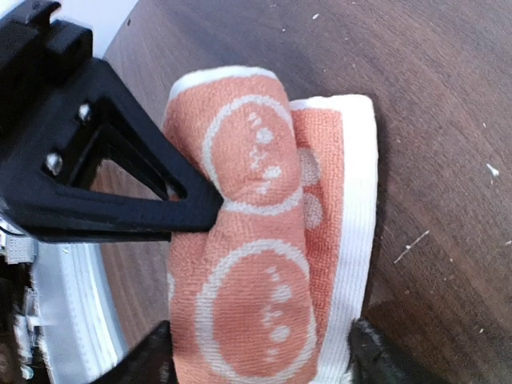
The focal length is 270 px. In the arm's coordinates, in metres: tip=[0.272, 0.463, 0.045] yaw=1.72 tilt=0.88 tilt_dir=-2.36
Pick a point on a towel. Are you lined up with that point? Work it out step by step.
Towel: pixel (267, 287)
Where the gripper would land if lowered vertically: (264, 335)
Gap right in the picture: about 0.010 m
Gap up in the picture: about 0.021 m
Picture right, in the arm's axes = (cos(yaw), sin(yaw)) = (cos(1.72), sin(1.72)) = (-0.149, 0.989)
Picture up, in the arm's axes = (-sin(yaw), cos(yaw)) = (-0.989, -0.149)
Move = gap right * picture right + gap up * picture up = 0.010 * (-0.149, 0.989) + 0.021 * (-0.989, -0.149) = (-0.022, 0.007) m
Goal = tip + move = (0.272, 0.463) + (-0.022, 0.007) = (0.250, 0.470) m
Distance to move = sqrt((-0.022)^2 + 0.007^2) = 0.023 m
Lined up (within 0.02 m)? 0.023 >= 0.02, so no
